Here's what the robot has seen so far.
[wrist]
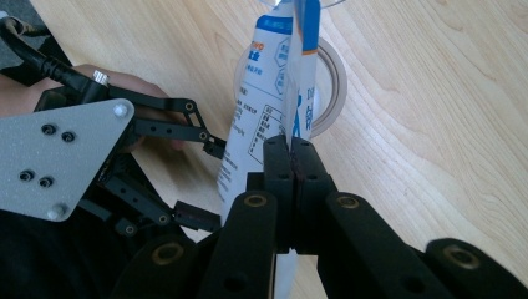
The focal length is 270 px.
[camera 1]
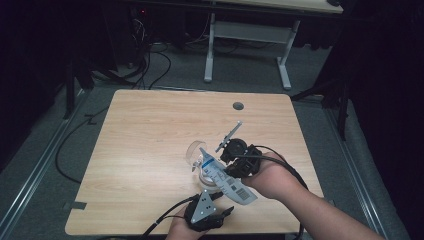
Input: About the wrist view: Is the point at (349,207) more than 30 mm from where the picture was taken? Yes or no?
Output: yes
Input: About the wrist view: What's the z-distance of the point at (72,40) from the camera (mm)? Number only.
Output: 273
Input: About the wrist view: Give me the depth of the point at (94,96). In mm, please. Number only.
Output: 140
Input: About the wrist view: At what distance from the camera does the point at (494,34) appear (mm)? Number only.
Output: 287
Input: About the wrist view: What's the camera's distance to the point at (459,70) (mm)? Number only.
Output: 286
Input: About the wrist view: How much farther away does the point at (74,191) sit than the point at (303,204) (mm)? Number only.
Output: 42
